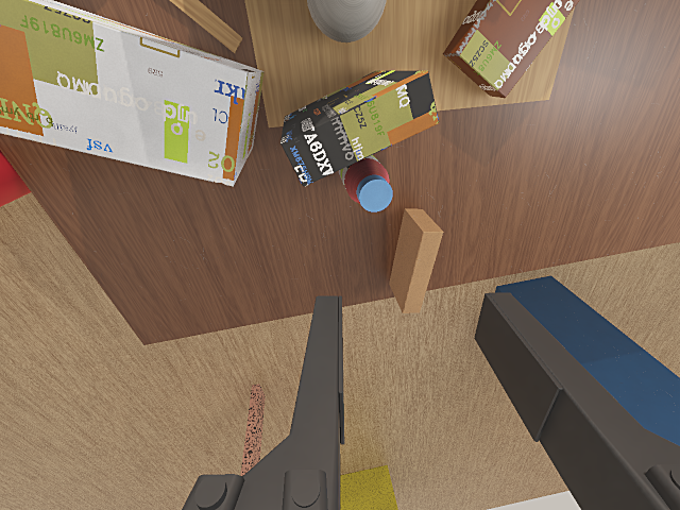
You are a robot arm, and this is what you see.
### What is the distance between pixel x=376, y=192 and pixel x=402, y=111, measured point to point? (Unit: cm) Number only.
7

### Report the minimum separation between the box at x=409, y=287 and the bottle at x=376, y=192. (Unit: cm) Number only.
7

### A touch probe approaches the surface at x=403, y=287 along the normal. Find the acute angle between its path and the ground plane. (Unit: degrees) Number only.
1

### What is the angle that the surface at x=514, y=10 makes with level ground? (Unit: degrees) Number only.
0

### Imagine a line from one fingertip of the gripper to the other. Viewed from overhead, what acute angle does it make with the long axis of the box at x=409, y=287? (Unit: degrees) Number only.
84

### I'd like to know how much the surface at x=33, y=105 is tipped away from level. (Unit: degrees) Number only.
0

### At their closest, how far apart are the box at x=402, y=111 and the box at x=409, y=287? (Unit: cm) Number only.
13

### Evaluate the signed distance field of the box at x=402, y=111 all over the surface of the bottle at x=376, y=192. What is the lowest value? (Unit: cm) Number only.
2

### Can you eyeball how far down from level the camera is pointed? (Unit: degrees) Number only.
57

